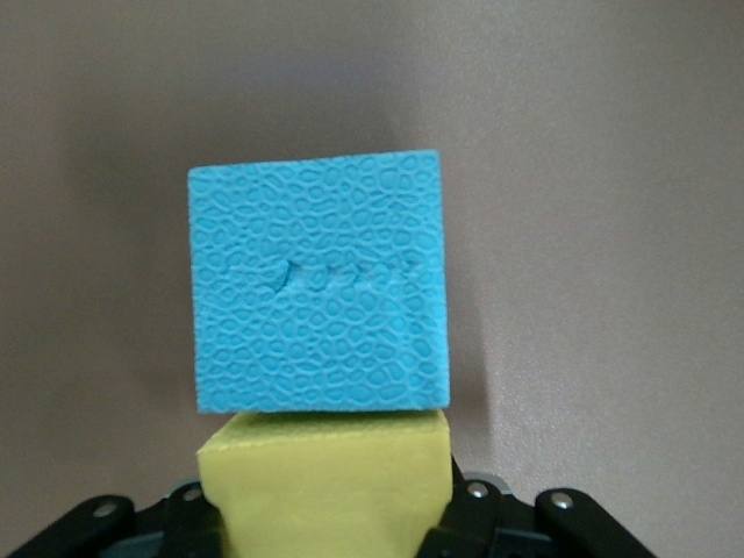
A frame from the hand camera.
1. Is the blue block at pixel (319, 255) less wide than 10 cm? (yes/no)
Yes.
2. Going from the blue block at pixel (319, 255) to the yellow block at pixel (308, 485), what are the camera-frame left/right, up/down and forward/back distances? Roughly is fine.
Left: 0 cm, down: 5 cm, back: 0 cm.
